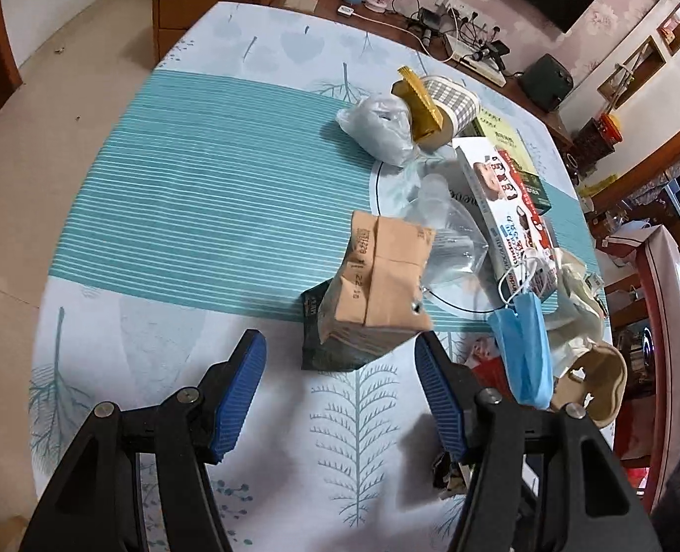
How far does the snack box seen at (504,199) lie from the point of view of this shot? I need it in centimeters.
24.3 cm.
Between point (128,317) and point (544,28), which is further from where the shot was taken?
Point (544,28).
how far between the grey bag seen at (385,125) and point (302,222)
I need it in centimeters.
10.2 cm.
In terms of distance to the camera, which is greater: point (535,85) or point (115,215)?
Point (535,85).
